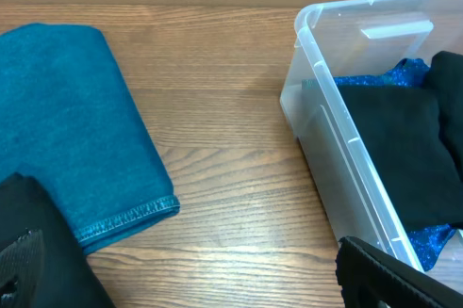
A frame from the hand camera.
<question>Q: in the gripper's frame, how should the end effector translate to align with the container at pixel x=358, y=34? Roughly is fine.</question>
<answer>right: 19 cm, then up: 3 cm</answer>
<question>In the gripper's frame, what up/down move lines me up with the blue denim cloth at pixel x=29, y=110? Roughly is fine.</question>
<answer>down: 5 cm</answer>
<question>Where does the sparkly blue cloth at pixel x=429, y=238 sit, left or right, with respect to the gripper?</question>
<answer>right</answer>
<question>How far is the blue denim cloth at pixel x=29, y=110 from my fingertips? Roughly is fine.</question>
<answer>about 32 cm</answer>
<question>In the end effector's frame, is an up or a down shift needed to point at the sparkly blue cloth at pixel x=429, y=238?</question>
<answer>down</answer>
